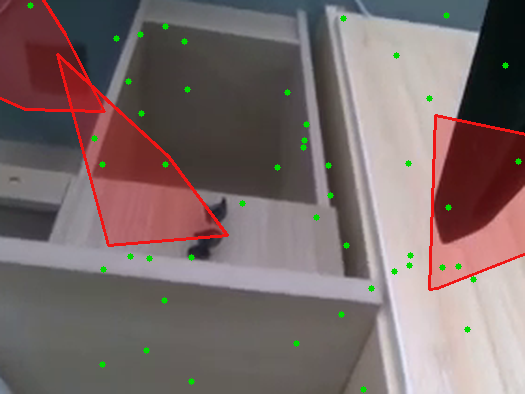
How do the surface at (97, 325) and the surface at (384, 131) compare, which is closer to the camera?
the surface at (97, 325)

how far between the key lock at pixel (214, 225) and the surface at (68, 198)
5.6 in

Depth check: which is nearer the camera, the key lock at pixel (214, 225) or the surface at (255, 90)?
the key lock at pixel (214, 225)

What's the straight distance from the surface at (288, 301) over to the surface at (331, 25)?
20.1 in

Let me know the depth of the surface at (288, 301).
20.5 in

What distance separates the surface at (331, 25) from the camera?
35.3 in

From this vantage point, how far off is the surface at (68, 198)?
22.8 in

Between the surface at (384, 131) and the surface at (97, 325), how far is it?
14.7 in

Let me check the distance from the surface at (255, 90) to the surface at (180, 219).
16.6 in

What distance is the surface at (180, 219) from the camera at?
22.5 in

